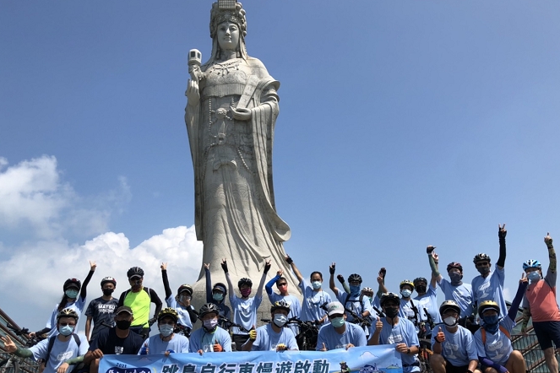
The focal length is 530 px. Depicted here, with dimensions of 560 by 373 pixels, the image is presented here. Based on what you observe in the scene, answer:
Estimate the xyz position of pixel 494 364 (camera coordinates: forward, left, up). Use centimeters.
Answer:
(695, -278, -230)

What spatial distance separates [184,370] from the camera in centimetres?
666

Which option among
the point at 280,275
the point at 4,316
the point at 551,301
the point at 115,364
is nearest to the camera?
the point at 115,364

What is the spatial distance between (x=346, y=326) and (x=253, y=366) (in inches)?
53.6

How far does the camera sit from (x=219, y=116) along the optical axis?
15808mm

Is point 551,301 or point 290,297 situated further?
point 290,297

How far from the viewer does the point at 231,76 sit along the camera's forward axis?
1608 centimetres

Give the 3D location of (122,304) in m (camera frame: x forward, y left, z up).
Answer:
(8.09, 2.39, -1.79)

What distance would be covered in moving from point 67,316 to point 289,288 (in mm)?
7954

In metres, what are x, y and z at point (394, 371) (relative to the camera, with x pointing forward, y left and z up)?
(6.73, -1.43, -2.33)

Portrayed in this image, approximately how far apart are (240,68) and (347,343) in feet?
36.5

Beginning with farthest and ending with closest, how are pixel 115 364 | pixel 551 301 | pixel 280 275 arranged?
pixel 280 275, pixel 551 301, pixel 115 364

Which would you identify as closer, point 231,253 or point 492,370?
point 492,370

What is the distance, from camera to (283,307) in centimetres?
729

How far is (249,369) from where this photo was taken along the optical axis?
6724mm

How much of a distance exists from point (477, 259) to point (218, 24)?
1165 centimetres

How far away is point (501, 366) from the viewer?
6908mm

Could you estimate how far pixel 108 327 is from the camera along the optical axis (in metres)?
7.07

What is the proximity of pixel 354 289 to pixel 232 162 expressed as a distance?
6.46 m

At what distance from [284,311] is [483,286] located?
357 cm

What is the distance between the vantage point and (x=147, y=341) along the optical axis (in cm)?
690

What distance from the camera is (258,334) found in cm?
724

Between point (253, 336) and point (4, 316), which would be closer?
point (253, 336)
